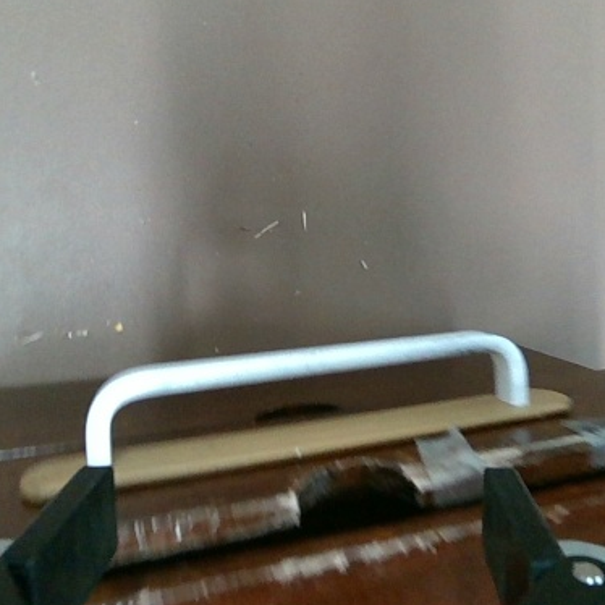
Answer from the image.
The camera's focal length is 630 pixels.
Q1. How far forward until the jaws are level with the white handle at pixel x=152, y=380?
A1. 5.4cm

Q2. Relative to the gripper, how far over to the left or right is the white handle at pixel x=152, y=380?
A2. 5.5cm to the left

